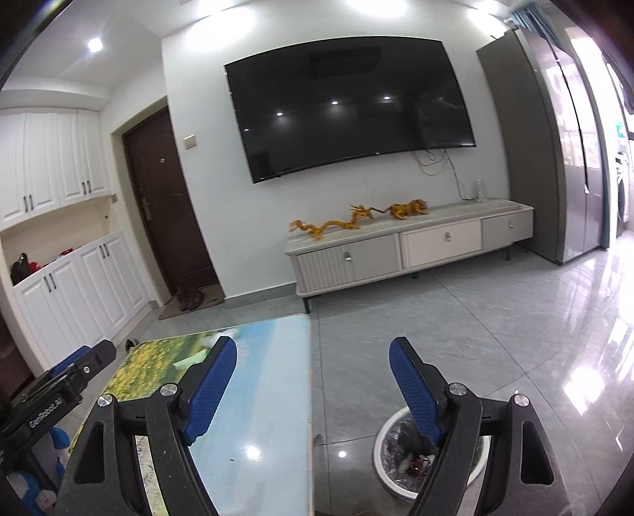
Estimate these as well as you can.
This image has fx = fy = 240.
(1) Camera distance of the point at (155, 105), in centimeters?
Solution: Approximately 153.0 cm.
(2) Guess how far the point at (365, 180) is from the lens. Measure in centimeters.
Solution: Depth: 144.3 cm.
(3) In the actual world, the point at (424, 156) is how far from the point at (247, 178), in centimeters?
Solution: About 118.7 cm.
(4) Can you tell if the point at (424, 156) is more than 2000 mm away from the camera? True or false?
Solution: False
